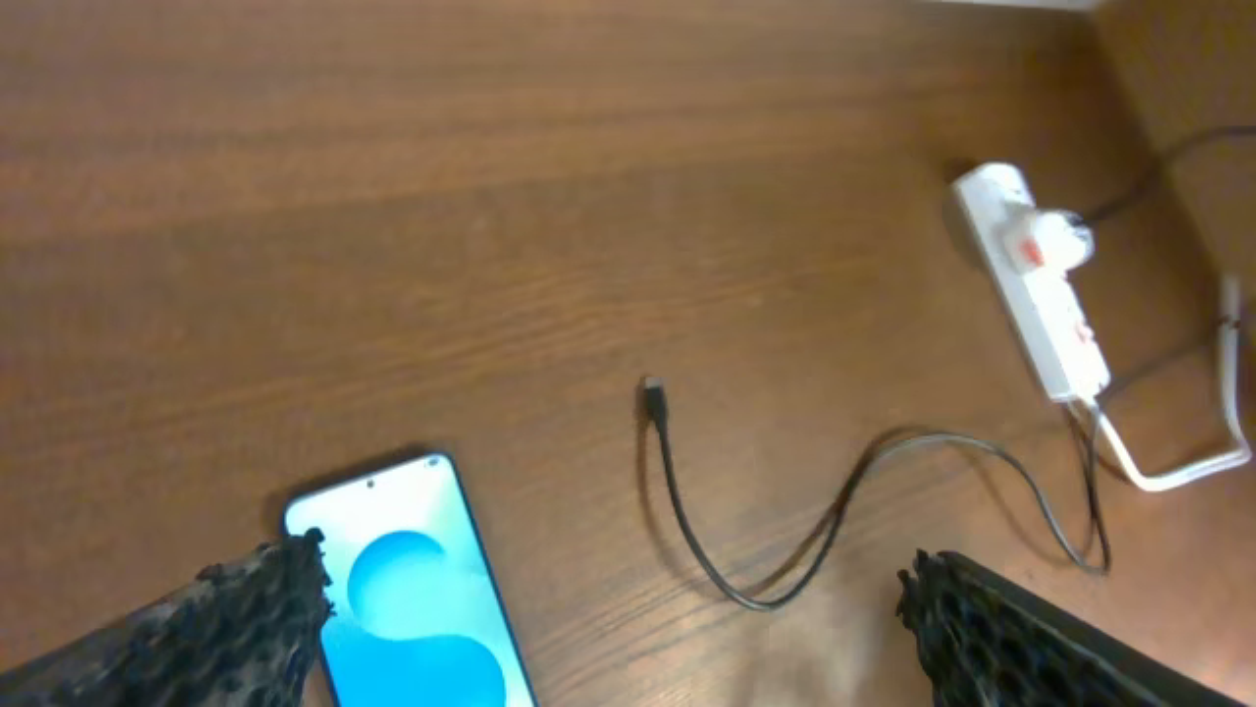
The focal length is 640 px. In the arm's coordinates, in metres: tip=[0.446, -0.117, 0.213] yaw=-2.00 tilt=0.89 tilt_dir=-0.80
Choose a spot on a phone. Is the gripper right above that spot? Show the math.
Phone: at (420, 649)
Where the gripper would land: (426, 587)
Gap right in the picture ~ 0.000 m
Gap up in the picture ~ -0.025 m
Picture right, in the arm's axes = (cos(yaw), sin(yaw)) = (cos(-2.00), sin(-2.00)) = (-0.416, -0.909)
Picture up, in the arm's axes = (-sin(yaw), cos(yaw)) = (0.909, -0.416)
Move = gap right * picture right + gap up * picture up = 0.000 * (-0.416, -0.909) + (-0.025) * (0.909, -0.416) = (-0.023, 0.010) m
Target = tip + move = (0.446, -0.117) + (-0.023, 0.010) = (0.423, -0.107) m
Distance to move = sqrt((-0.023)**2 + 0.010**2) = 0.025 m
Lined up (within 0.02 m)? 0.025 >= 0.02, so no
